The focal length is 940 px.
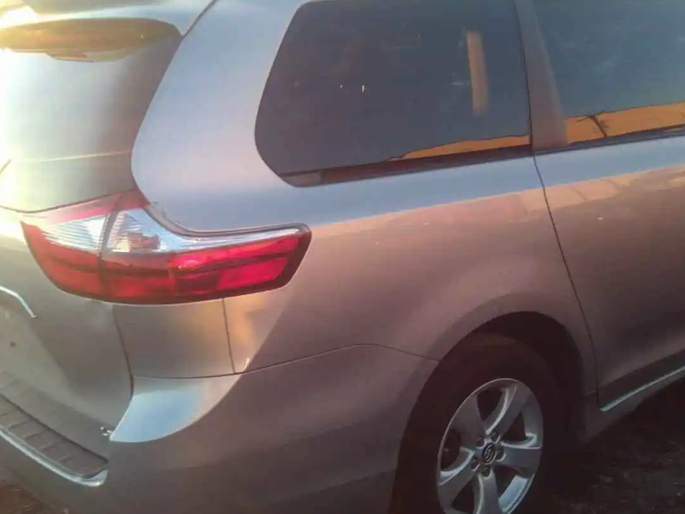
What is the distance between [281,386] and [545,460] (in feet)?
3.87

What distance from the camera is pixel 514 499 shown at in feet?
9.67

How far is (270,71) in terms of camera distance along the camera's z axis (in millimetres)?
2378

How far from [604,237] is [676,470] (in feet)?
3.49

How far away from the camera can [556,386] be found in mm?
3001

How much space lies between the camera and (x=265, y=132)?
2.33 m

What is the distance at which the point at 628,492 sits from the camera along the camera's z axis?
3308 mm

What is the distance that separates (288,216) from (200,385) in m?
0.45

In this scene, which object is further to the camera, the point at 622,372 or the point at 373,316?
the point at 622,372

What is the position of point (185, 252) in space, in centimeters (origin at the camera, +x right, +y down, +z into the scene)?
(-35, -1, 216)

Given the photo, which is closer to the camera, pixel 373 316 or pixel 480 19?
pixel 373 316

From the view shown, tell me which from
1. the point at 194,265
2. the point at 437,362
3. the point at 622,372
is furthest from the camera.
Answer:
the point at 622,372

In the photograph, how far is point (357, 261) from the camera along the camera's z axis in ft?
7.70

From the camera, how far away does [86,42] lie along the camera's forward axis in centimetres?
258

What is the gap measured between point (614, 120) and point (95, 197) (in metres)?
1.77

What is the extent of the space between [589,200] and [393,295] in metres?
0.86

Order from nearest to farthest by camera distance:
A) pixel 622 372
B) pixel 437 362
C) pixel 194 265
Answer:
pixel 194 265 → pixel 437 362 → pixel 622 372

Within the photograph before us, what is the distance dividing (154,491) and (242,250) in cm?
61

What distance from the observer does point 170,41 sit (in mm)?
2370

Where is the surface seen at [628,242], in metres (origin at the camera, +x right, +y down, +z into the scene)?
(0.96, -0.05, 3.07)

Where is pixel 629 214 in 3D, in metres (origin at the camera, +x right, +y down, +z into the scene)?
(0.96, -0.14, 3.06)

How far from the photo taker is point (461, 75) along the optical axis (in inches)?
109
